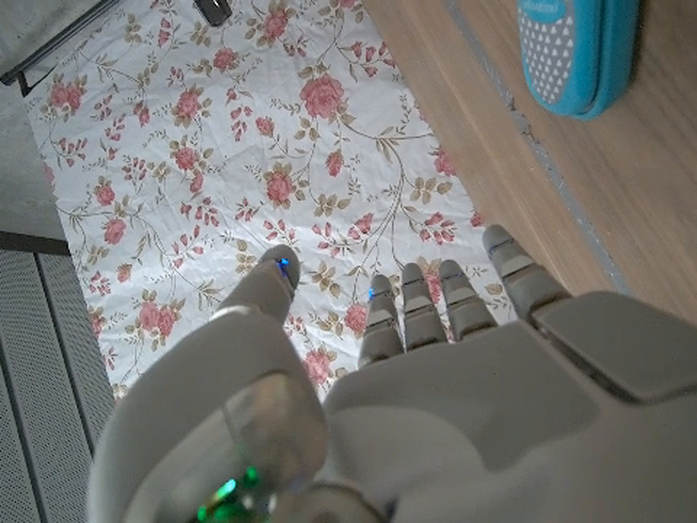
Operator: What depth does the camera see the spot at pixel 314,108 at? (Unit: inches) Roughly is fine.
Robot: Its depth is about 25 inches.
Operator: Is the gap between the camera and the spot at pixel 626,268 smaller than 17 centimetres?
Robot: No
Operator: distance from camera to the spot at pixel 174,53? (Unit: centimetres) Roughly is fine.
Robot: Roughly 74 centimetres from the viewpoint.
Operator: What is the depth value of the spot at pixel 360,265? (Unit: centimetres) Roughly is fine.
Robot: It's roughly 58 centimetres from the lens.
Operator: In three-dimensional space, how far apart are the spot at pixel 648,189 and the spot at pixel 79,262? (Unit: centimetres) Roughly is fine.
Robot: It comes to 98 centimetres.
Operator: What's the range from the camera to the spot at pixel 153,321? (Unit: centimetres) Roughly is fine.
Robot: Roughly 69 centimetres from the viewpoint.
